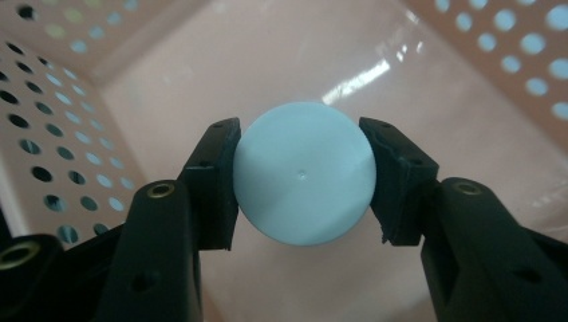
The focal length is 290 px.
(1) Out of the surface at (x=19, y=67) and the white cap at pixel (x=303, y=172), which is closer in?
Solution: white cap at pixel (x=303, y=172)
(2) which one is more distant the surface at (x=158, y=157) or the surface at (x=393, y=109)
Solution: surface at (x=158, y=157)
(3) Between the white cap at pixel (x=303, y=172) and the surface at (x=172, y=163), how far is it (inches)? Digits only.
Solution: 4.9
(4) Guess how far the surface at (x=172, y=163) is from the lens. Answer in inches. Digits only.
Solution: 7.4
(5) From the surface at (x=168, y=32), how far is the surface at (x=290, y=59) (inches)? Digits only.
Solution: 3.7
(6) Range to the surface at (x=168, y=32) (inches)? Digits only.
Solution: 8.1
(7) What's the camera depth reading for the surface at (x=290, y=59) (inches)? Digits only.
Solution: 7.2
